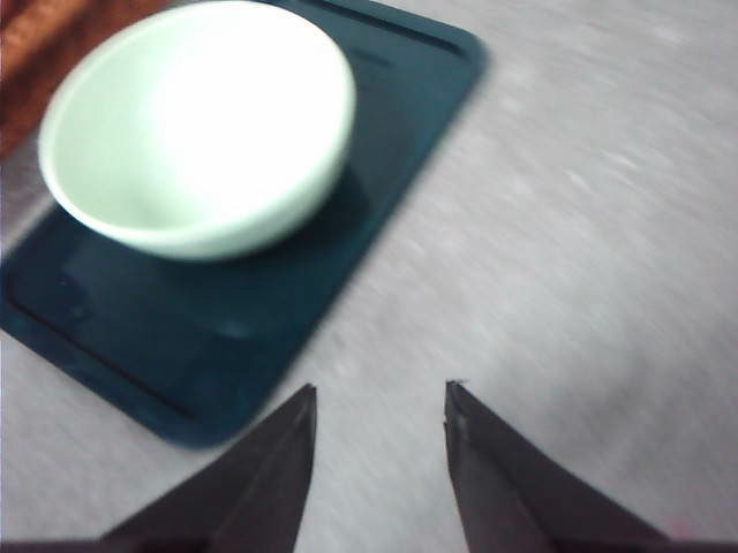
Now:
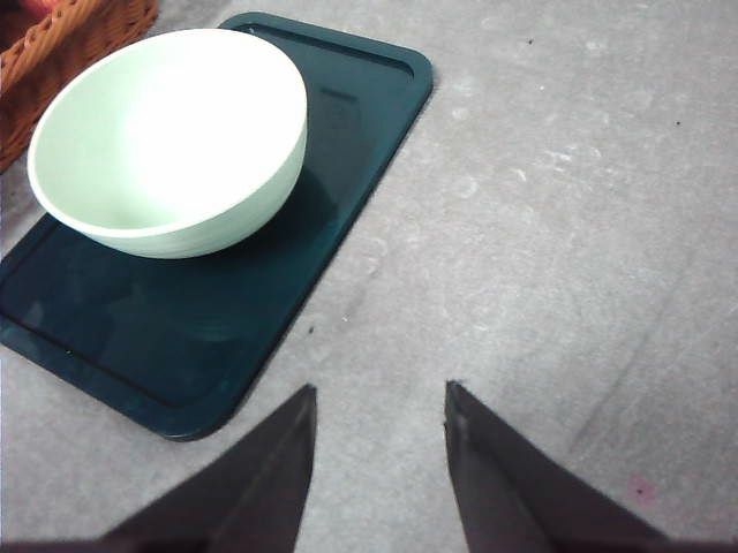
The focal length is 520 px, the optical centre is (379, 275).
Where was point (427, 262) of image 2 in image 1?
[466, 272]
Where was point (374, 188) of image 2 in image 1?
[412, 185]
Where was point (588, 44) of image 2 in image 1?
[658, 30]
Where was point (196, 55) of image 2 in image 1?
[226, 31]
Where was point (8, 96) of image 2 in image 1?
[27, 66]
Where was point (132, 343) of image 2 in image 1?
[148, 343]
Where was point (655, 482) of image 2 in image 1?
[706, 538]
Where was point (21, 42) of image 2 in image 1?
[41, 9]
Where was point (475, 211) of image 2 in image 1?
[522, 217]
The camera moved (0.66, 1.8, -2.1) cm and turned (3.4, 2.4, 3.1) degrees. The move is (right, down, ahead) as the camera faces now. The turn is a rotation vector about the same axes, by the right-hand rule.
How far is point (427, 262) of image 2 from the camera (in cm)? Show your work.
Match in image 1: (466, 272)
Lens distortion: small
Corrected for the turn = (466, 272) rotated by (-3.4, -2.4, -3.1) degrees = (444, 299)
Parallax in y = 299 - 262 = 37 px
Pixels from centre = 299 - 275 = 24 px
Depth = (focal length * move down - pixels from centre * move ahead) / parallax = (520 * 1.8 - 24 * (-2.1)) / 37 = (936 - (-50.4)) / 37 = 986.4 / 37 = 26.7 cm
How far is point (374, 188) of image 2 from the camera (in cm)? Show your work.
Match in image 1: (412, 185)
Lens distortion: small
Corrected for the turn = (412, 185) rotated by (-3.4, -2.4, -3.1) degrees = (386, 216)
Parallax in y = 216 - 188 = 28 px
Pixels from centre = 216 - 275 = -59 px
Depth = (focal length * move down - pixels from centre * move ahead) / parallax = (520 * 1.8 - (-59) * (-2.1)) / 28 = (936 - 123.9) / 28 = 812.1 / 28 = 29.0 cm
